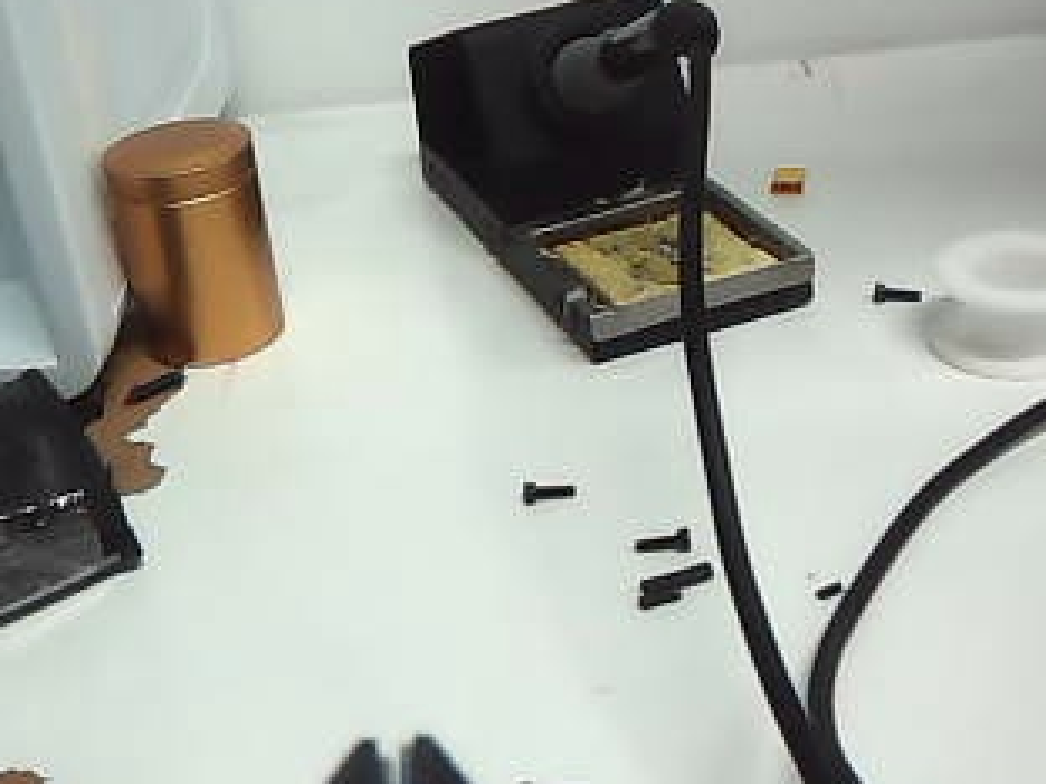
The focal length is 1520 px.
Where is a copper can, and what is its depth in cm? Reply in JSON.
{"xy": [189, 216], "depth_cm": 44.7}
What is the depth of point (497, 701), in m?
0.33
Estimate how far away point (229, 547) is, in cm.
39.2
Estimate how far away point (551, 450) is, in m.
0.41
